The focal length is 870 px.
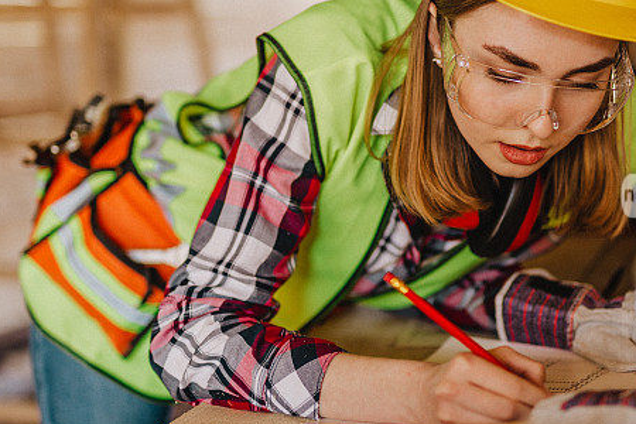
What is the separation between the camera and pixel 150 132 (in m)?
1.46

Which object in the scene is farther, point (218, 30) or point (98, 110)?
point (218, 30)

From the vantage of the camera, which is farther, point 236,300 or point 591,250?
point 591,250

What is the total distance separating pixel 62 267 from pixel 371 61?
615mm

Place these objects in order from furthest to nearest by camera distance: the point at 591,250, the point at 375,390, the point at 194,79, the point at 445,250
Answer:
the point at 194,79 → the point at 591,250 → the point at 445,250 → the point at 375,390

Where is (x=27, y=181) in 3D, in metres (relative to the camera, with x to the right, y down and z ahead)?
(-1.10, -0.12, 3.35)

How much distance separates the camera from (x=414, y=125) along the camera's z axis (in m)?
1.15

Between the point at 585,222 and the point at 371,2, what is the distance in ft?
1.61

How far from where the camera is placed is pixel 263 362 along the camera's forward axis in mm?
985

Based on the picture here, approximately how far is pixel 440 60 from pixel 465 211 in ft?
0.72

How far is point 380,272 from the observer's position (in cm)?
135

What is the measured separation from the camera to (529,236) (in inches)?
54.7

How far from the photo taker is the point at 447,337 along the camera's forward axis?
1.29 m

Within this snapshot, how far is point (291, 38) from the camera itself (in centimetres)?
115

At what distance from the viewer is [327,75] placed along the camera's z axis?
1.12m

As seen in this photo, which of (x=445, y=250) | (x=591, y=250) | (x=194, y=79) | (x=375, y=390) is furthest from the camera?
(x=194, y=79)

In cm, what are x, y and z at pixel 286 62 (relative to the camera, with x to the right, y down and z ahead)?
(-4, -19, 113)

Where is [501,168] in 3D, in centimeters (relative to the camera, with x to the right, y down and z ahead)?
(24, -6, 113)

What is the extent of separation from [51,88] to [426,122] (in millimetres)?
2372

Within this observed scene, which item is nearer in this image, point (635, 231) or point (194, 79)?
point (635, 231)

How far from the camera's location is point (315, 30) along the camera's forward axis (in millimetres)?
1153

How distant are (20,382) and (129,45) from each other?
1.40m

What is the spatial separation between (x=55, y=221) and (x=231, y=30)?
291 cm
